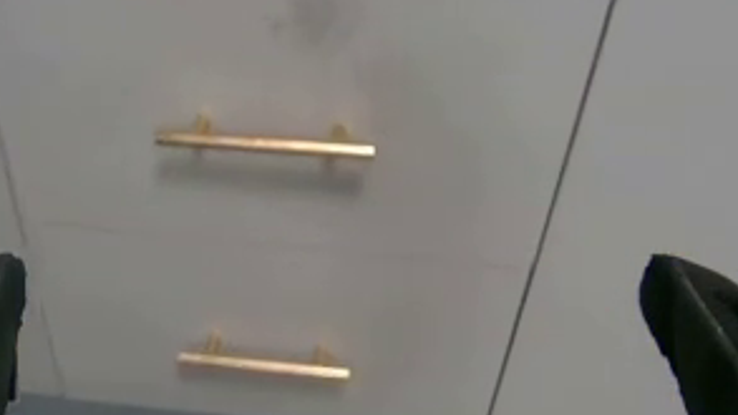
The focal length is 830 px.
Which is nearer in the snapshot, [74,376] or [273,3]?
[273,3]

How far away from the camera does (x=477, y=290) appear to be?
0.716 meters

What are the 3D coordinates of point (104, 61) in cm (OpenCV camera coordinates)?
(-18.8, -10.3, 57.7)

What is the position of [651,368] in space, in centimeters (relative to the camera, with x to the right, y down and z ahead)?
(25.5, 14.9, 77.1)

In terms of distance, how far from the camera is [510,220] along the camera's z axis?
66.6cm

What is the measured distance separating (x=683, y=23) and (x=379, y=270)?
0.292m

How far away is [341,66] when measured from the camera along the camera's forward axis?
0.580m

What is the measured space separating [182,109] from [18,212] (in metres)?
0.187

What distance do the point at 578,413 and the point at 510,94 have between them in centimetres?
38.4

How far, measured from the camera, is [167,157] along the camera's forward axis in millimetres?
630

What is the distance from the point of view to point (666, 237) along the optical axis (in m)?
0.673

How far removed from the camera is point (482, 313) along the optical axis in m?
0.734

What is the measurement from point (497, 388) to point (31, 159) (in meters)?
0.478

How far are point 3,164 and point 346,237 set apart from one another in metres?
0.282

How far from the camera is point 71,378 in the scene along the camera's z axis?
2.691 feet

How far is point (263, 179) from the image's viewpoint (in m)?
0.642

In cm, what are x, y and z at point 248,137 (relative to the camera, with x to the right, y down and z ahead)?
(-8.9, -5.1, 60.0)

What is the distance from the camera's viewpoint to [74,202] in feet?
2.172

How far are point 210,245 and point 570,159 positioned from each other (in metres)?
0.294
